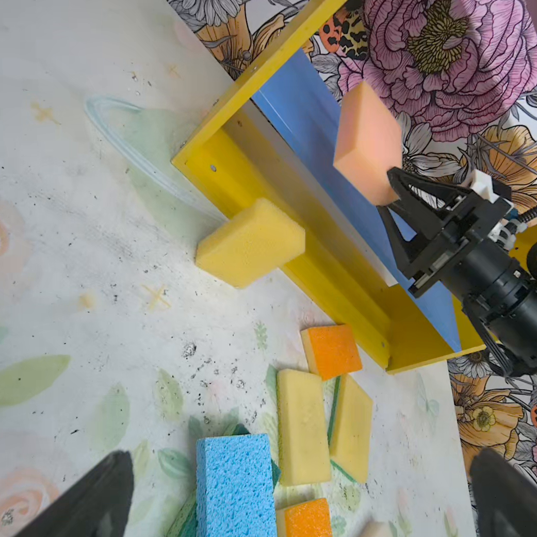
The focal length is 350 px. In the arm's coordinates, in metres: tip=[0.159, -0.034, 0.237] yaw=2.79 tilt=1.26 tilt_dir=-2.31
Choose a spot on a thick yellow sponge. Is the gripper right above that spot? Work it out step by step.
Thick yellow sponge: pixel (304, 454)
Where the gripper would land: (18, 513)
Offset right in the image ≈ 0.252 m
Offset up in the image ≈ 0.059 m
Image right, in the arm's axes = (cos(yaw), sin(yaw)) = (cos(2.79), sin(2.79)) = (-0.939, 0.344)
Image up, in the arm's axes = (-sin(yaw), cos(yaw)) = (-0.344, -0.939)
Move = offset right * image right + offset up * image up = 0.252 * (-0.939, 0.344) + 0.059 * (-0.344, -0.939) = (-0.257, 0.031) m
Goal = tip + move = (0.159, -0.034) + (-0.257, 0.031) = (-0.098, -0.003) m
Length of the move = sqrt((-0.257)^2 + 0.031^2) = 0.259 m
Lined up (within 0.02 m)? 0.259 >= 0.02, so no
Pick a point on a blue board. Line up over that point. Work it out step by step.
Blue board: pixel (294, 99)
Where the gripper would land: (18, 513)
Offset right in the image ≈ 0.085 m
Offset up in the image ≈ 0.382 m
Image right, in the arm's axes = (cos(yaw), sin(yaw)) = (cos(2.79), sin(2.79)) = (-0.939, 0.344)
Image up, in the arm's axes = (-sin(yaw), cos(yaw)) = (-0.344, -0.939)
Move = offset right * image right + offset up * image up = 0.085 * (-0.939, 0.344) + 0.382 * (-0.344, -0.939) = (-0.211, -0.329) m
Goal = tip + move = (0.159, -0.034) + (-0.211, -0.329) = (-0.052, -0.363) m
Length of the move = sqrt((-0.211)^2 + (-0.329)^2) = 0.391 m
Already lined up (within 0.02 m)? 0.391 >= 0.02, so no
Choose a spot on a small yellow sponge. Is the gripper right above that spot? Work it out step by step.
Small yellow sponge: pixel (260, 239)
Where the gripper would land: (18, 513)
Offset right in the image ≈ 0.097 m
Offset up in the image ≈ 0.220 m
Image right, in the arm's axes = (cos(yaw), sin(yaw)) = (cos(2.79), sin(2.79)) = (-0.939, 0.344)
Image up, in the arm's axes = (-sin(yaw), cos(yaw)) = (-0.344, -0.939)
Move = offset right * image right + offset up * image up = 0.097 * (-0.939, 0.344) + 0.220 * (-0.344, -0.939) = (-0.167, -0.173) m
Goal = tip + move = (0.159, -0.034) + (-0.167, -0.173) = (-0.008, -0.207) m
Length of the move = sqrt((-0.167)^2 + (-0.173)^2) = 0.240 m
Lined up (within 0.02 m)? 0.240 >= 0.02, so no
